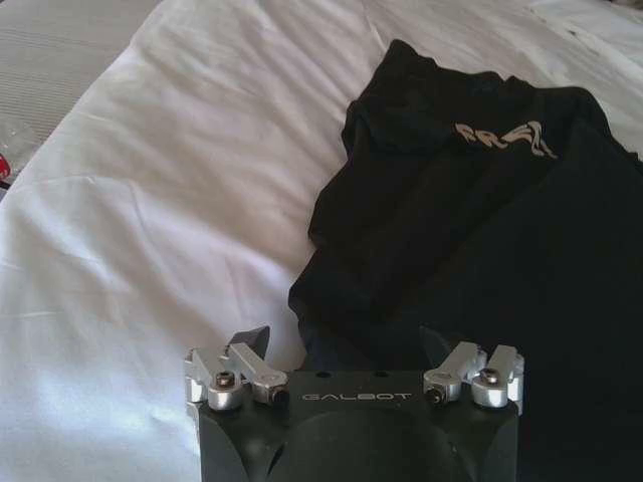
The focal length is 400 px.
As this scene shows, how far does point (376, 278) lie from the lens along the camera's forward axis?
0.952 feet

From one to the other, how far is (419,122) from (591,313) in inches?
10.86

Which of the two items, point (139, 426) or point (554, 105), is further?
point (554, 105)

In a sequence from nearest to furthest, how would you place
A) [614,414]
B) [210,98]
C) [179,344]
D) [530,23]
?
[179,344], [614,414], [210,98], [530,23]

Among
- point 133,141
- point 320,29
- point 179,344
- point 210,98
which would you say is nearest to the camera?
point 179,344

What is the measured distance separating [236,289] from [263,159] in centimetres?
15.5

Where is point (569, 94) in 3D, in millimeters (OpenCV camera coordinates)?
(406, -250, 647)

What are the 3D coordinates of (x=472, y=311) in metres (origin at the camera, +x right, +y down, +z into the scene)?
(0.113, 0.050, 0.297)

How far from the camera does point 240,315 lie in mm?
245

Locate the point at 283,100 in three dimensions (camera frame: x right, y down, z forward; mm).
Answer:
(-48, -175, 474)

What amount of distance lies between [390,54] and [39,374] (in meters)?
0.598

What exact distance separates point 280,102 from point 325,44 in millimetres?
253

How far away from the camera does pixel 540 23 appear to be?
1.172 m

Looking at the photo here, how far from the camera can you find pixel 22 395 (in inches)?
7.20

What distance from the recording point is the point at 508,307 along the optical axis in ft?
1.020

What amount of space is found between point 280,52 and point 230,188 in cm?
35.1

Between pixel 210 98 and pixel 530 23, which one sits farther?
pixel 530 23

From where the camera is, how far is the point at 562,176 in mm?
479

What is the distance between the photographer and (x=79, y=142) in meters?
0.326

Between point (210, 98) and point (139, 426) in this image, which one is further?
point (210, 98)

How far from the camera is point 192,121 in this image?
387 millimetres

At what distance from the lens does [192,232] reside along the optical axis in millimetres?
278

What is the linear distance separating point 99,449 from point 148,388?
0.105 feet
